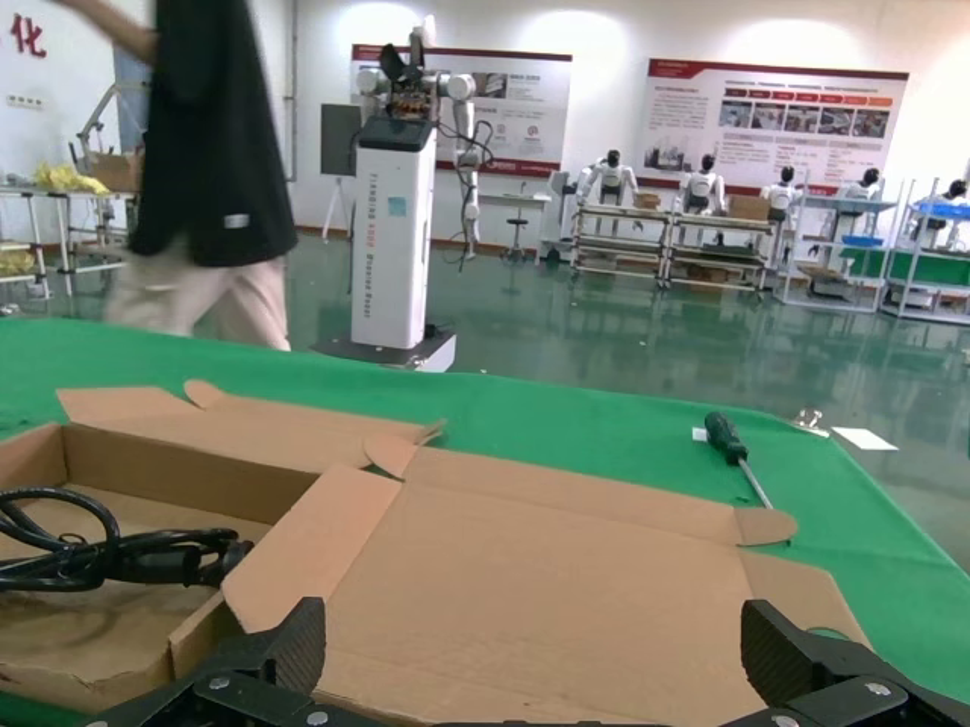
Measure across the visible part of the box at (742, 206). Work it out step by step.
Real size ≈ 35.7 cm
Edges: (729, 205), (766, 210)
Size in the image = √((766 - 729)² + (210 - 205)²) = 37 px
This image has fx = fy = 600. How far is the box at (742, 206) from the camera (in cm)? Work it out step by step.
Depth = focal length × real size / size in the image = 600 × 35.7 / 37 = 578.9 cm
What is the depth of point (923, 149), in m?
5.757
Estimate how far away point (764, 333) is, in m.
4.483
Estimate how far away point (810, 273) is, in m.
5.668
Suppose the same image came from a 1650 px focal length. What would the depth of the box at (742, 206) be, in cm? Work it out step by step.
Depth = focal length × real size / size in the image = 1650 × 35.7 / 37 = 1592.0 cm
